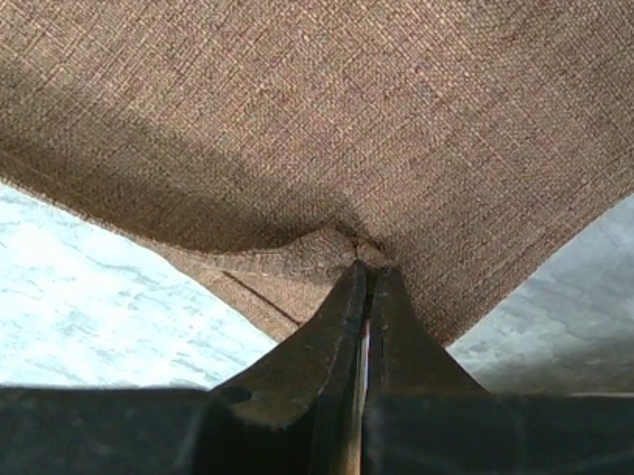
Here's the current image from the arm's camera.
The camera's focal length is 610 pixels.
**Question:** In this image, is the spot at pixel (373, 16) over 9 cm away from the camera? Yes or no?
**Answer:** yes

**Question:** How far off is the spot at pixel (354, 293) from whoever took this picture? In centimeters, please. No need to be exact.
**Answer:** Maybe 12 cm.

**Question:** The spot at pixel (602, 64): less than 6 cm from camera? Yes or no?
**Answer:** no

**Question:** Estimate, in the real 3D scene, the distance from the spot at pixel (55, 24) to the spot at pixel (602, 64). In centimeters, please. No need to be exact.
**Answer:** Close to 12 cm.

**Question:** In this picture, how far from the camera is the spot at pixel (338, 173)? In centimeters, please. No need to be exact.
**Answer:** That's 15 cm.

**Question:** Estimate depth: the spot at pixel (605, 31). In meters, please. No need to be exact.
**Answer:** About 0.11 m from the camera.

